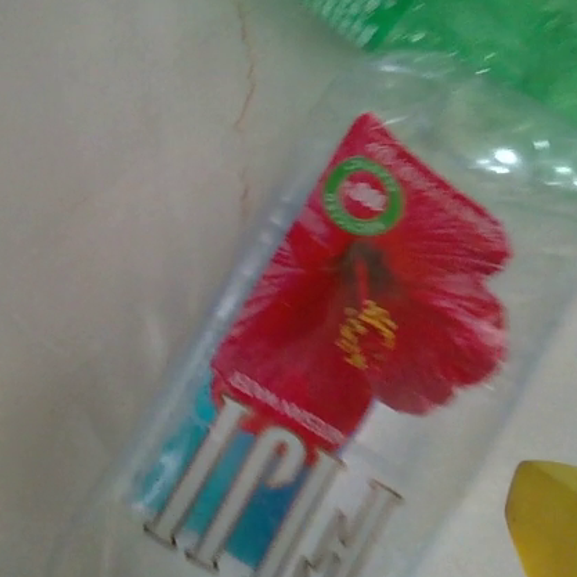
- To point the jaws dead-on at the green bottle at [508, 28], how much should they move horizontally and vertically in the gripper frame?
- 2 inches right, 3 inches up
